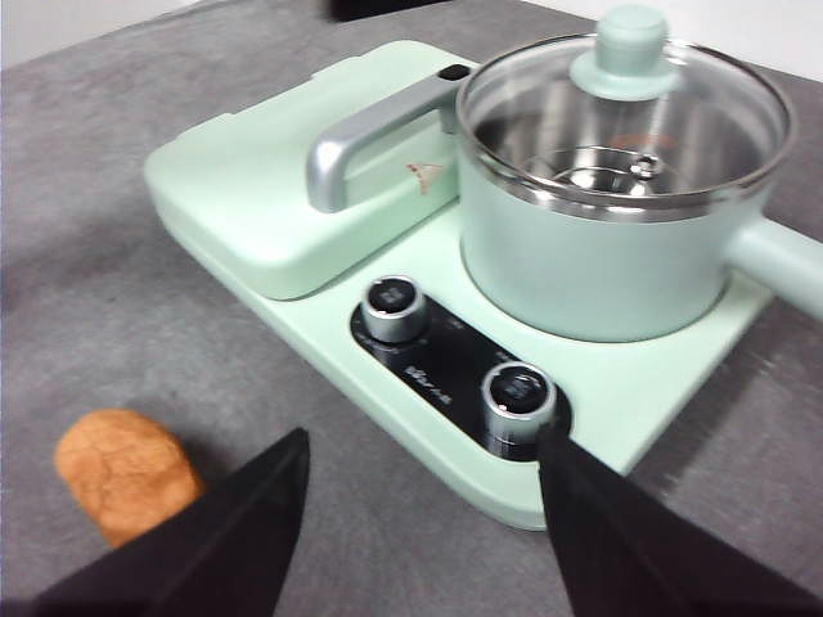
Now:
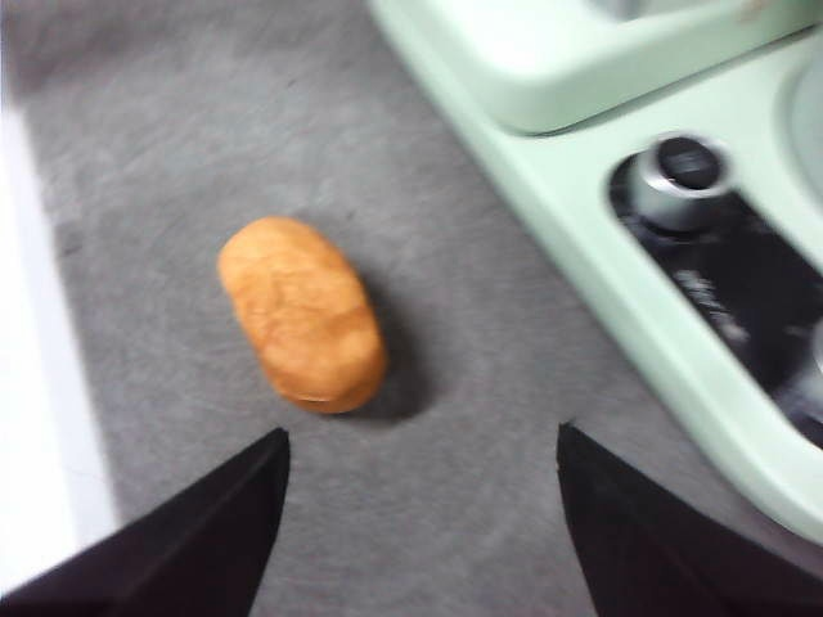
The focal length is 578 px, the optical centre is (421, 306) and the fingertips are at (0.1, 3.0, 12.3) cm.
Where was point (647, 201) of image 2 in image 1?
[375, 327]
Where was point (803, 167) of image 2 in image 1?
[473, 280]
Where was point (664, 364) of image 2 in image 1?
[406, 436]
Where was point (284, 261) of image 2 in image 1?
[109, 442]
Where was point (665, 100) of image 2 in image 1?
[385, 256]
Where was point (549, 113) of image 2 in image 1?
[300, 283]
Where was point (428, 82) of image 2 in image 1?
[219, 277]
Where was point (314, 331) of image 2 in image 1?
[140, 490]
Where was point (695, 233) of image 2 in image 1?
[412, 340]
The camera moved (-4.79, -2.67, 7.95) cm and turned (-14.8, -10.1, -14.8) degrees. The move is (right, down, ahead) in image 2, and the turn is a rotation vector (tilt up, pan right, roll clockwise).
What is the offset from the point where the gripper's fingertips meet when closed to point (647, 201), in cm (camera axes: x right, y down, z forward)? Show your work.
Same point in image 1: (375, 327)
Lens distortion: small
Without the rotation = (375, 327) rotated by (14.8, 10.1, 14.8) degrees = (493, 177)
Parallax in x = 493 - 647 = -154 px
Pixels from centre = 493 - 421 = 72 px
Depth = (focal length × move right - pixels from centre × move ahead) / parallax = (578 × (-4.79) - 72 × 7.95) / (-154) = (-2768.62 - 572.4) / (-154) = -3341.02 / (-154) = 21.7 cm
Right of the camera = (x - centre x) × depth / focal length = (647 - 421) × 21.7 / 578 = 8.5 cm
Down from the camera = (y - centre y) × depth / focal length = (201 - 306) × 21.7 / 578 = -3.9 cm
From the fingertips = (right, down, depth) - fingertips = (8.5, -3.9, 21.7) - (0.1, 3.0, 12.3) = (8.4, -6.9, 9.4) cm
Is that point where the fingertips would close? no
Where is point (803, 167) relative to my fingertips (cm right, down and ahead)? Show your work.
Same point in image 1: (473, 280)
Lens distortion: small
Without the rotation = (473, 280) rotated by (14.8, 10.1, 14.8) degrees = (608, 152)
Parallax in x = 608 - 803 = -195 px
Pixels from centre = 608 - 421 = 187 px
Depth = (focal length × move right - pixels from centre × move ahead) / parallax = (578 × (-4.79) - 187 × 7.95) / (-195) = (-2768.62 - 1486.65) / (-195) = -4255.27 / (-195) = 21.8 cm
Right of the camera = (x - centre x) × depth / focal length = (803 - 421) × 21.8 / 578 = 14.4 cm
Down from the camera = (y - centre y) × depth / focal length = (167 - 306) × 21.8 / 578 = -5.2 cm
From the fingertips = (right, down, depth) - fingertips = (14.4, -5.2, 21.8) - (0.1, 3.0, 12.3) = (14.3, -8.2, 9.5) cm
Is that point where the fingertips would close? no
